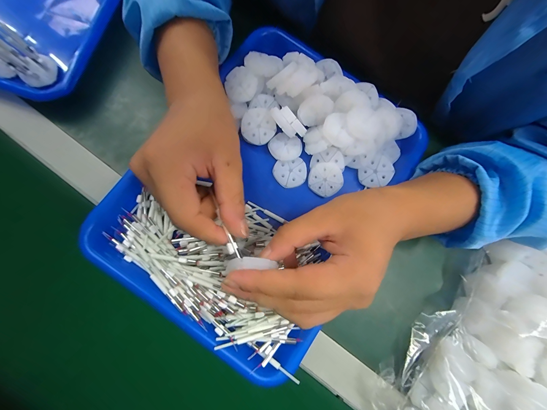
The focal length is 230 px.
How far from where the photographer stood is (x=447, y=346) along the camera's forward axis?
0.236 meters

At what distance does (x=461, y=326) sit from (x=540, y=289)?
0.284ft

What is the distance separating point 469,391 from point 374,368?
80mm

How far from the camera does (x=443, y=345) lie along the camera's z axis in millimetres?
237

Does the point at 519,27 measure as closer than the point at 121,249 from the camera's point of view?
Yes

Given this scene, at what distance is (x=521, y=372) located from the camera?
0.224m

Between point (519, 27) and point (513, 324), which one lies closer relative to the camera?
point (519, 27)

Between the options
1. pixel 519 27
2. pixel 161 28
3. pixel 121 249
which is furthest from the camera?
pixel 121 249

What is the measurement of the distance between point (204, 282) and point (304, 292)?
0.116 metres

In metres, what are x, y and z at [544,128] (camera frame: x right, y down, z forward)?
(0.250, -0.070, 0.216)

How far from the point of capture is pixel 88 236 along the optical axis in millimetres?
228

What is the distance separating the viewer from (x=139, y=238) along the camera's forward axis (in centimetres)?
24.4

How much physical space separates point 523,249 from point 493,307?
7.1 centimetres

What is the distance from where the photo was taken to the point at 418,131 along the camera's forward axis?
0.899 ft

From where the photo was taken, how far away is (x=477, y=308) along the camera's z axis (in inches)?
9.45

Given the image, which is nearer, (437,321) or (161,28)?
(161,28)

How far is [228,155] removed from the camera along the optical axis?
186 millimetres

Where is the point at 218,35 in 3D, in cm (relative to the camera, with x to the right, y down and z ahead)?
(-5.9, -18.4, 25.6)

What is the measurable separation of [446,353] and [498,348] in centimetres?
5.0

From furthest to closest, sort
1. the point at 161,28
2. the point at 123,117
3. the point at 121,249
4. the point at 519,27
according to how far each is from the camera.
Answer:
the point at 123,117 → the point at 121,249 → the point at 161,28 → the point at 519,27

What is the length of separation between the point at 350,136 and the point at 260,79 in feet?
0.391

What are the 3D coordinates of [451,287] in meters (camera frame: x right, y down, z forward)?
(0.204, 0.094, 0.269)

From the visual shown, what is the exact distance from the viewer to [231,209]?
7.03 inches
